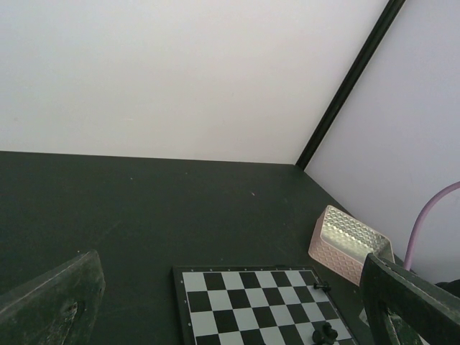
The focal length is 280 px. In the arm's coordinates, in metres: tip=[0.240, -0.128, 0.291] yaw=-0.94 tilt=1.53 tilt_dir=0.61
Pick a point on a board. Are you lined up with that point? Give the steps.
Board: pixel (235, 305)
Going straight down, the gripper lands: below the picture
Offset right in the picture ~ 0.106 m
Offset up in the picture ~ 0.200 m
Picture right, in the arm's axes = (cos(yaw), sin(yaw)) = (cos(-0.94), sin(-0.94)) = (0.590, -0.808)
Picture up, in the arm's axes = (-sin(yaw), cos(yaw)) = (0.808, 0.590)
Move = offset right * picture right + offset up * picture up = 0.106 * (0.590, -0.808) + 0.200 * (0.808, 0.590) = (0.224, 0.032) m
Goal = tip + move = (0.240, -0.128) + (0.224, 0.032) = (0.464, -0.096) m
Distance to move = sqrt(0.224**2 + 0.032**2) = 0.226 m
Lined up (within 0.02 m)? 0.226 >= 0.02, so no
